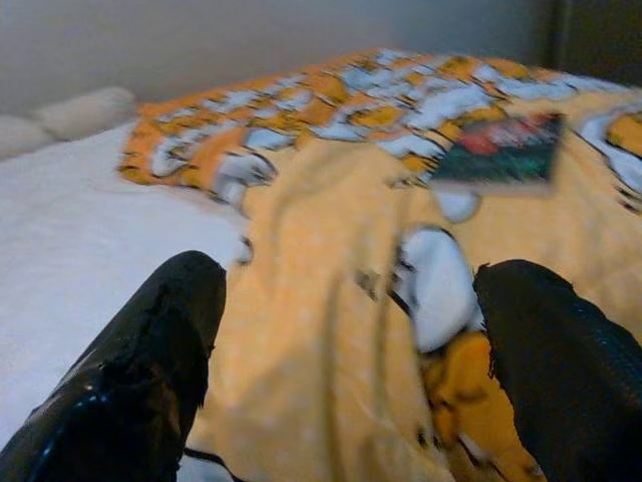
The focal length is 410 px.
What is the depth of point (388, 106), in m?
0.796
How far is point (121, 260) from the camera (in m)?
0.516
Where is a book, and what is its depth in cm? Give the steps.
Position in the image: (505, 156)
Edges: (447, 151), (554, 153)
Span in pixels = sqrt((554 - 447)^2 + (153 - 151)^2) = 107 px
True span: about 12.8 cm
Distance from the camera = focal length * true span / span in pixels = 410 * 12.8 / 107 = 49.0 cm
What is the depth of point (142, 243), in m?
0.540
